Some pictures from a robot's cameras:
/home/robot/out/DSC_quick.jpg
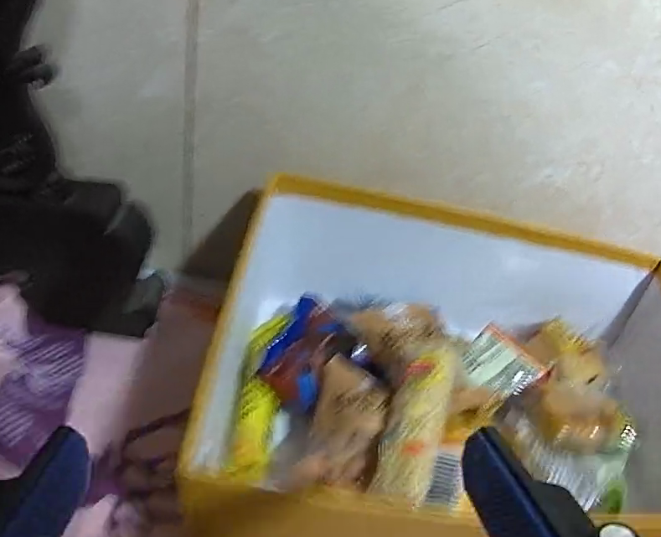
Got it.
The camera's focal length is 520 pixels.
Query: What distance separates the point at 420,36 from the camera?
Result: 31.2 centimetres.
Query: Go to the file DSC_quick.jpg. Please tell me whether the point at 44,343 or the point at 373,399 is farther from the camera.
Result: The point at 44,343.
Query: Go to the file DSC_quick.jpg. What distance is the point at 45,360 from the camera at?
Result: 32.7 centimetres.
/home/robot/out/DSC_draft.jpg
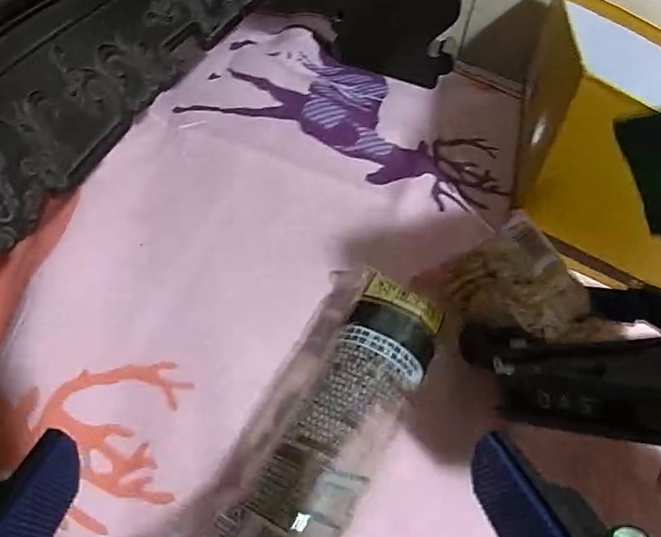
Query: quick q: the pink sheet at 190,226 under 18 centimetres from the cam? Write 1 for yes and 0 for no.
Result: 0
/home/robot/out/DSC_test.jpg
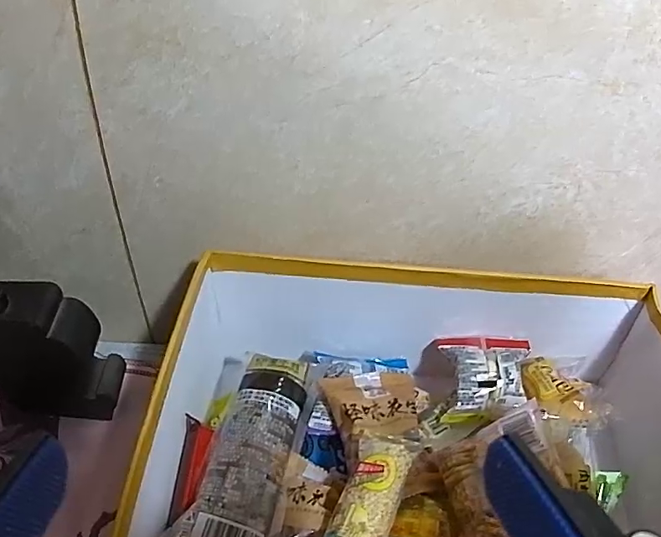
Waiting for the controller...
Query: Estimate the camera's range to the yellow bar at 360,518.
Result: 24.1 centimetres.
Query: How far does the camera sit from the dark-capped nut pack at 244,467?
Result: 26.6 centimetres.
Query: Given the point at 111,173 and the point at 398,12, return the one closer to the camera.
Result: The point at 398,12.
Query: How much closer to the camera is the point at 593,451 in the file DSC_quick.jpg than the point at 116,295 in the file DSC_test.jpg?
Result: 11.1 centimetres.
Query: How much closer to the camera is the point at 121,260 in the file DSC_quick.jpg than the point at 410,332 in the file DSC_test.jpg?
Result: 4.8 centimetres.
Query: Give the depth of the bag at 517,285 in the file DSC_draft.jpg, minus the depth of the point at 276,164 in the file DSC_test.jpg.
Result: -7.4 centimetres.
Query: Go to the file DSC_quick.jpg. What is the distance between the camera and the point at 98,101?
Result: 33.5 centimetres.
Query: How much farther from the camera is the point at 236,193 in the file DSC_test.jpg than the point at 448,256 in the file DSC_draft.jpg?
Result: 4.5 centimetres.
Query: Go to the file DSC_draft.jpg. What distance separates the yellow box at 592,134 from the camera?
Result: 23.5 centimetres.
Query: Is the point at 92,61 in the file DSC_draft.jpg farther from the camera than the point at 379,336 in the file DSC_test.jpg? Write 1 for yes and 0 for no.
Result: 0
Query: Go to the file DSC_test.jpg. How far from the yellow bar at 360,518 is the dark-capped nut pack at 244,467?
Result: 7.1 centimetres.
